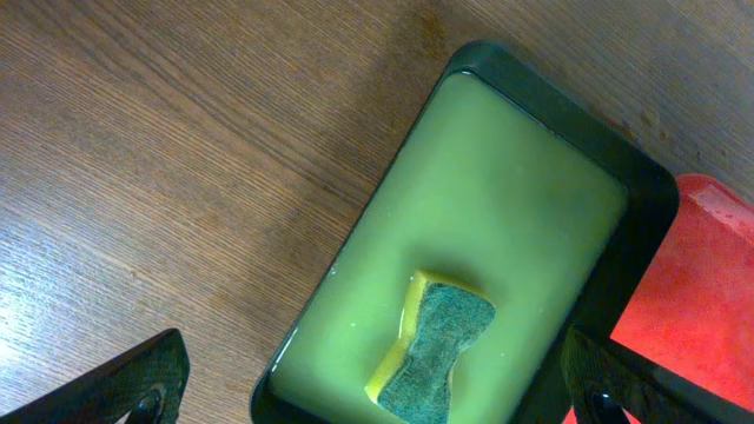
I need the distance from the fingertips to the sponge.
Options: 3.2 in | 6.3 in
6.3 in
